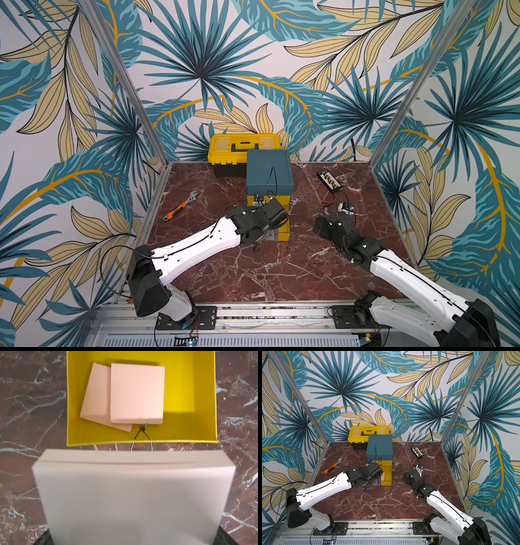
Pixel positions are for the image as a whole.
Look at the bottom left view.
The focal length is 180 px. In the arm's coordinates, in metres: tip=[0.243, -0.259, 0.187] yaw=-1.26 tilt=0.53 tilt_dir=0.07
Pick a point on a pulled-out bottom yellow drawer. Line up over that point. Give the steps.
Pulled-out bottom yellow drawer: at (204, 380)
Spot straight below the gripper: (133, 528)
Offset right in the image ≈ 0.119 m
Offset up in the image ≈ 0.120 m
Image right, in the arm's axes = (cos(yaw), sin(yaw)) = (cos(-1.26), sin(-1.26)) = (0.306, -0.952)
Image up, in the arm's axes = (-sin(yaw), cos(yaw)) = (0.952, 0.306)
Move = offset right × image right + offset up × image up = 0.119 × (0.306, -0.952) + 0.120 × (0.952, 0.306) = (0.151, -0.077) m
Target = tip + move = (0.243, -0.259) + (0.151, -0.077) = (0.394, -0.336) m
Length of the move = √(0.151² + (-0.077)²) = 0.169 m
Lined up before moving (within 0.02 m)? 0.169 ≥ 0.02, so no
